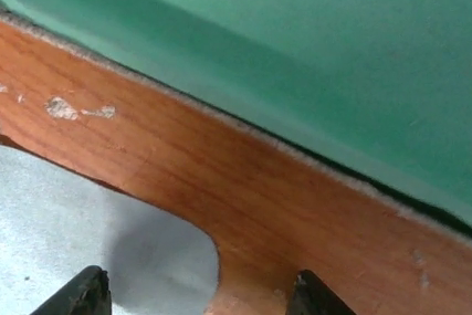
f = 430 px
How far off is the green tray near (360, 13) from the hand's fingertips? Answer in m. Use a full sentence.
The green tray sits 0.065 meters from the gripper's fingertips.

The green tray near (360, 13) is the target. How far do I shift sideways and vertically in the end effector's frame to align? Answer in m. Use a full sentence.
Aligning the claw with the green tray near (360, 13) in gripper coordinates takes 0.030 meters right and 0.056 meters up.

